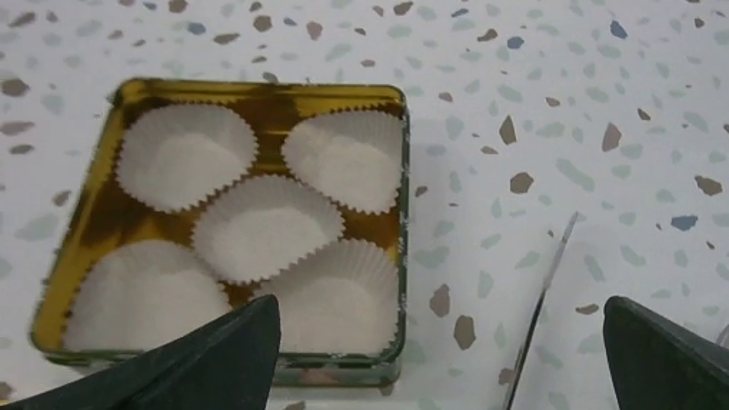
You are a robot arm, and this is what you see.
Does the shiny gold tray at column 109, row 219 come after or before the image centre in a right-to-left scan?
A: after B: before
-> A
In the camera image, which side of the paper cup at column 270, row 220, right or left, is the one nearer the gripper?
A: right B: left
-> A
